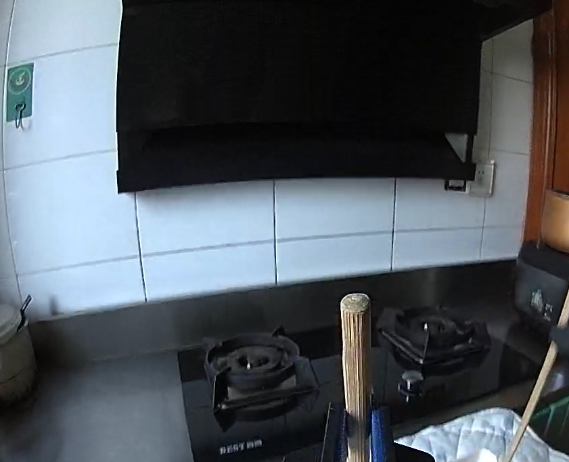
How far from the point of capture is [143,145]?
2.788ft

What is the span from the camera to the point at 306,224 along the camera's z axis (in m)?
1.042

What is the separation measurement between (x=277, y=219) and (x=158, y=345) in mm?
422

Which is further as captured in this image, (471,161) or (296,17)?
(471,161)

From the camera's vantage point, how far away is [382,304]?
1111 mm

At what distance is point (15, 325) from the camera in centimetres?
72.9

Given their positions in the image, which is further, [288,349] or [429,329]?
[429,329]

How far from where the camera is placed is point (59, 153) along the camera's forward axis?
849 millimetres

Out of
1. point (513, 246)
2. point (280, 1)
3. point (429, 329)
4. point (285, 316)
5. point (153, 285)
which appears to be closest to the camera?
point (280, 1)

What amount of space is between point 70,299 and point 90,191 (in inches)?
10.10

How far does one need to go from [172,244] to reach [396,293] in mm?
613

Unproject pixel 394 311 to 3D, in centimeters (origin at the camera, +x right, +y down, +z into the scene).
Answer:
(26.5, 19.3, 97.3)

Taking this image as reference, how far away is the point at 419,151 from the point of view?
1.018 meters

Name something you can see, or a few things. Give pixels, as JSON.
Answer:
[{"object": "wooden chopstick", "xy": [356, 373]}]

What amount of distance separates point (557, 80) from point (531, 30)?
0.205 metres

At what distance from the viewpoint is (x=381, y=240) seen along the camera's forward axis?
1109 mm

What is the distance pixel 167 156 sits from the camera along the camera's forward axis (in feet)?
2.834

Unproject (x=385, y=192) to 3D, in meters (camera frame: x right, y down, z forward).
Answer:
(0.263, -0.106, 1.086)
